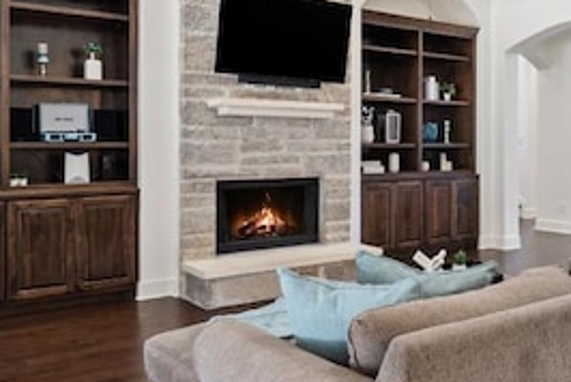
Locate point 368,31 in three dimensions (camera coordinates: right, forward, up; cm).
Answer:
(92, 732, 177)

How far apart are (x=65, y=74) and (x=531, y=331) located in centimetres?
505

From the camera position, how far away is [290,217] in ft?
21.0

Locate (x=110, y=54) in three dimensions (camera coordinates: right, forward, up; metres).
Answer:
(-1.40, 6.08, 1.16)

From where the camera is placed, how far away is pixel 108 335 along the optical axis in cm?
478

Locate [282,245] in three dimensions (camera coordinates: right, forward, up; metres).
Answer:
(0.01, 6.26, -0.48)

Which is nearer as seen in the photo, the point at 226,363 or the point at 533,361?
the point at 533,361

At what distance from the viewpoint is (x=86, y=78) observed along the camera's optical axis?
18.8ft

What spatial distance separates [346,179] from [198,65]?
1.71 m

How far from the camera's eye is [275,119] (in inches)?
238

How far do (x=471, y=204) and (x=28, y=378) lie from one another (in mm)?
4963

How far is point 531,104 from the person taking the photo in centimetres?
1061

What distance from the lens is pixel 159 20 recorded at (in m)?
5.72

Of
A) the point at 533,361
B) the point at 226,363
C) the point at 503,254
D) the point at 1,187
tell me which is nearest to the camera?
the point at 533,361

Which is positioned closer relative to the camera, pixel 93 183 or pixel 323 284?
pixel 323 284

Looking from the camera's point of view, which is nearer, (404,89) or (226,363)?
(226,363)

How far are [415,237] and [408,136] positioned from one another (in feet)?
3.85

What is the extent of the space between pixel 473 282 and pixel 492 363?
0.52 m

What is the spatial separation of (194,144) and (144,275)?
3.64ft

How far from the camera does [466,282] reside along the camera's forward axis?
6.94 feet

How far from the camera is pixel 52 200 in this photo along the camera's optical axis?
5478 millimetres

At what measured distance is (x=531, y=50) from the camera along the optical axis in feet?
27.1

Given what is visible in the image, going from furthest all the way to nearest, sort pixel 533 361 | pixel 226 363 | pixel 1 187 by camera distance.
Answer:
pixel 1 187 → pixel 226 363 → pixel 533 361
